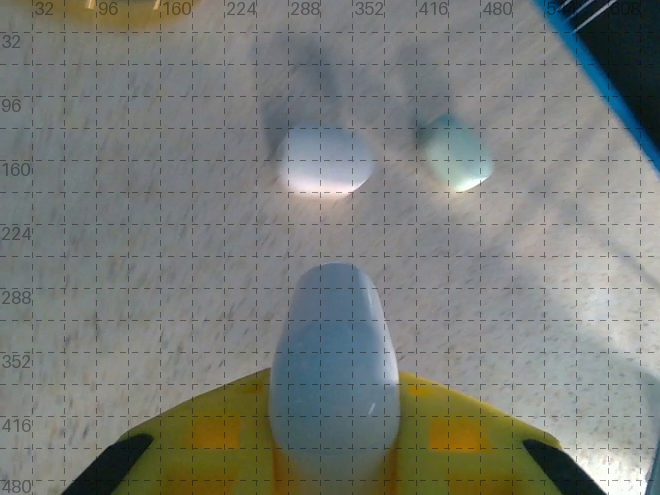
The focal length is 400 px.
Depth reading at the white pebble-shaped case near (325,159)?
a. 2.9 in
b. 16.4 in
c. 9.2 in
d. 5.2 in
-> c
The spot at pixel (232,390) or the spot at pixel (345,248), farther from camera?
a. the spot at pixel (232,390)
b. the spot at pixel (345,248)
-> b
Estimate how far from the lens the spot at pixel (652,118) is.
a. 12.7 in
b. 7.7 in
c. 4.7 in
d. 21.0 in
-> d
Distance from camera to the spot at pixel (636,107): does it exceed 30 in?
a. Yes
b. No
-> b
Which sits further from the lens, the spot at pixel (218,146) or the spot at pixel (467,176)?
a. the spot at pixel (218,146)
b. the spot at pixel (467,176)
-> b
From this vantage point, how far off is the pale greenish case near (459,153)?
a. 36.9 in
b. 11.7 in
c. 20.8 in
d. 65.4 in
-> b
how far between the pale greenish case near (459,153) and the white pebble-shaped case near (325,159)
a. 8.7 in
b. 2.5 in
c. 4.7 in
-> c
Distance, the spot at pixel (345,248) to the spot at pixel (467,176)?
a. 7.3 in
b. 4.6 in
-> b
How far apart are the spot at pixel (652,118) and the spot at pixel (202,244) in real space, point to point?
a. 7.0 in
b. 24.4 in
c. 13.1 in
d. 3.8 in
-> b
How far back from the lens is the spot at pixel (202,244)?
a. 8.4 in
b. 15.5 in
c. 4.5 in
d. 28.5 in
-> a
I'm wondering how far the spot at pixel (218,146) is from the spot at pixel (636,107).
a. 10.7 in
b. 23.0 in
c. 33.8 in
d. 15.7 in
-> b
